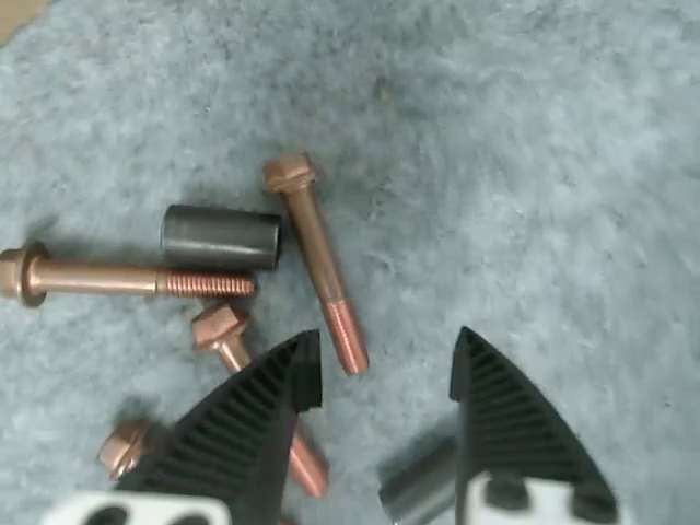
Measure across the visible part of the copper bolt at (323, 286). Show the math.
Physical size ≈ 7.4 cm
Endpoints: (283, 157), (350, 373)
Size in the image = √((350 - 283)² + (373 - 157)²) = 226 px
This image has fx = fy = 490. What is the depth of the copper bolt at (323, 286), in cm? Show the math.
Depth = focal length · physical size / size in the image = 490 · 7.4 / 226 = 16.0 cm
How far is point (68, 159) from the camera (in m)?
0.157
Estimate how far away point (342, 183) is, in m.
0.164
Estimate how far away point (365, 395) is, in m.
0.174
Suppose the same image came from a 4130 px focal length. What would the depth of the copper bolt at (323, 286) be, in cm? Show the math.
Depth = focal length · physical size / size in the image = 4130 · 7.4 / 226 = 135.2 cm
